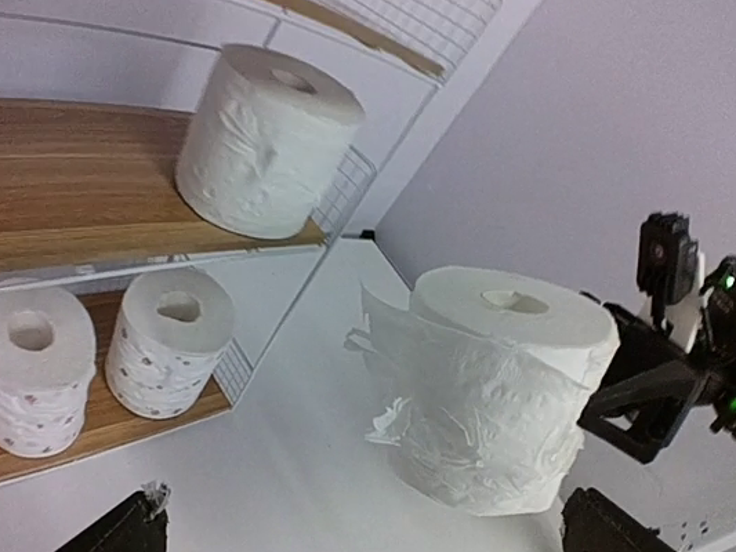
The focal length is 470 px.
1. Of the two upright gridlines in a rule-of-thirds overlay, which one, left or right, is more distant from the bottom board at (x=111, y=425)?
right
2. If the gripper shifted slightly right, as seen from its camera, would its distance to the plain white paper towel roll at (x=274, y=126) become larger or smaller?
larger
